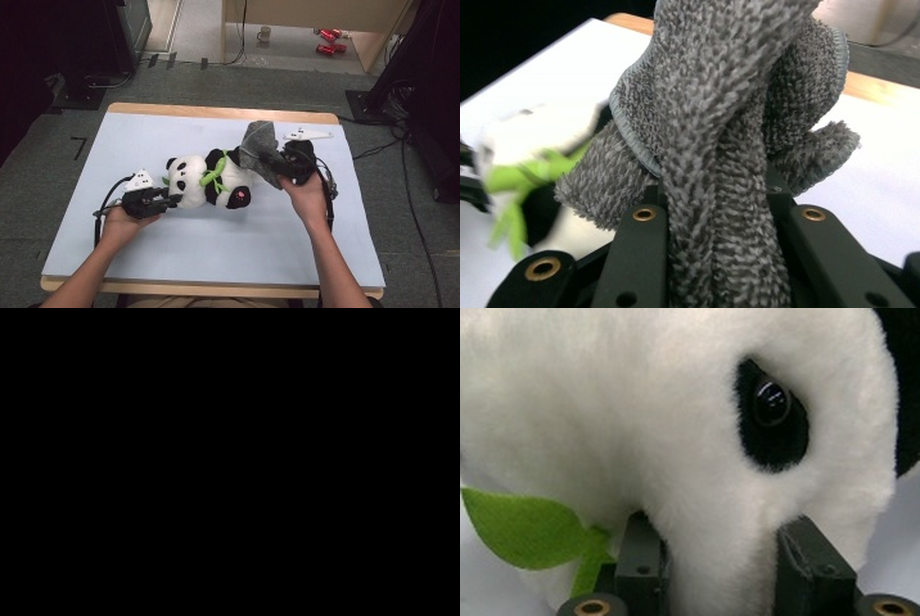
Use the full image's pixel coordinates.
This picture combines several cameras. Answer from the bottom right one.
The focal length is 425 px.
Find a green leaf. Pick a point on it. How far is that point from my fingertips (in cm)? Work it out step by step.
Where the fingertips would meet: at (717, 544), depth ~ 11.2 cm
Green leaf: at (525, 528), depth ~ 11.2 cm
Ahead = object depth - fingertip depth = 11.2 - 11.2 = 0.0 cm
Right of the fingertips ~ -5.1 cm
Down from the fingertips ~ -0.4 cm
Total distance = sqrt(ahead**2 + right**2 + down**2) = sqrt(0.0**2 + (-5.1)**2 + (-0.4)**2) = 5.1 cm
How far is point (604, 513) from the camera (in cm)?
10.1
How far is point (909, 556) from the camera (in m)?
0.198
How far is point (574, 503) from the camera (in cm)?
11.0
